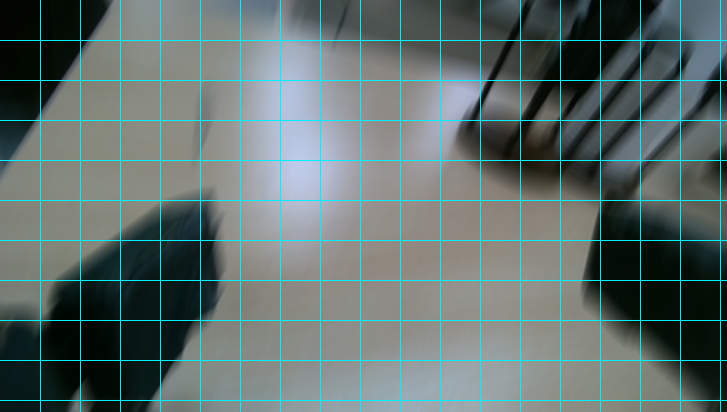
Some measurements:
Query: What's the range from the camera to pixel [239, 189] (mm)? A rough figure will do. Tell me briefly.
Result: Somewhere near 190 millimetres.
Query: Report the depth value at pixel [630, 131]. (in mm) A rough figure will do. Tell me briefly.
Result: 333 millimetres.
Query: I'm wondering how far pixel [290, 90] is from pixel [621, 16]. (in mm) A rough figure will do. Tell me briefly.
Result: Approximately 1540 millimetres.
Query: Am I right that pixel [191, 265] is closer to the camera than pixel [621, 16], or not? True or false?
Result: True.
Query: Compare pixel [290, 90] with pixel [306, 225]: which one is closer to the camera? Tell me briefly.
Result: Pixel [306, 225], I think.
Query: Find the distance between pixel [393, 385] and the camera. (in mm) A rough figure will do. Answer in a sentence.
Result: I'd say 135 millimetres.
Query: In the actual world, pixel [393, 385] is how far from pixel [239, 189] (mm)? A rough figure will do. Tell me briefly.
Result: Estimated: 118 millimetres.
